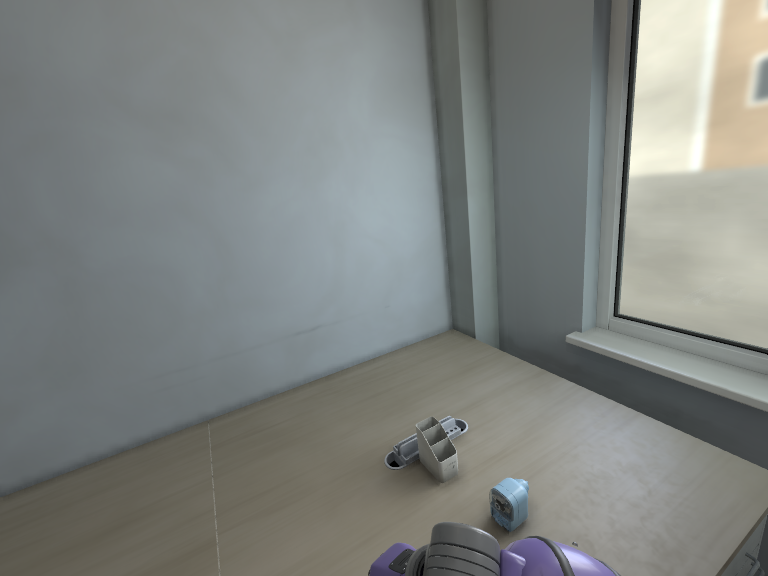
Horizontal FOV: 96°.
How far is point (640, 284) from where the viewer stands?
275.0 cm

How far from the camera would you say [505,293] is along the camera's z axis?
65.00 inches

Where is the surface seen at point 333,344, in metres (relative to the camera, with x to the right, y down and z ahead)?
(-0.222, 0.248, 1.513)

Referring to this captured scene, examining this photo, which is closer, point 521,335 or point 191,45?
point 191,45

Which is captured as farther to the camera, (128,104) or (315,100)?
(315,100)

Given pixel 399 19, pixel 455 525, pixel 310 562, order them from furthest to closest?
pixel 399 19 > pixel 310 562 > pixel 455 525

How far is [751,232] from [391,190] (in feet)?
7.62

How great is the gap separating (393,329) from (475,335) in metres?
0.40

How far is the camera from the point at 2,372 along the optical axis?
101.4 centimetres

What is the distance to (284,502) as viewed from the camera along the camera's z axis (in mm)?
912

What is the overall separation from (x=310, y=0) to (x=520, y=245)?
1.23 meters

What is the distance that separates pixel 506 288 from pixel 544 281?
218mm

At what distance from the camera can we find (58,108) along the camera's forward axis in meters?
0.96

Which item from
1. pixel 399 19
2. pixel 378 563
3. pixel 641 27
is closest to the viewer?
pixel 378 563

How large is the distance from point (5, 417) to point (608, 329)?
2048 millimetres

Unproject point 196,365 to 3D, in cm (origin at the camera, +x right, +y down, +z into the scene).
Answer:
(-68.7, 28.4, 126.3)

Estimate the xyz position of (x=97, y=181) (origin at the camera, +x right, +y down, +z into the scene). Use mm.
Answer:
(-860, -320, 1034)

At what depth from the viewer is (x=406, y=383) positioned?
4.532ft

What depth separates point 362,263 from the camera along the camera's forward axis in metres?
1.51

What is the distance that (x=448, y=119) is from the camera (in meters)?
1.48

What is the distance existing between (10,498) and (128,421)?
0.34 m

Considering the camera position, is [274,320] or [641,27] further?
[641,27]

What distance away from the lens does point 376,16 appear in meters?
1.33
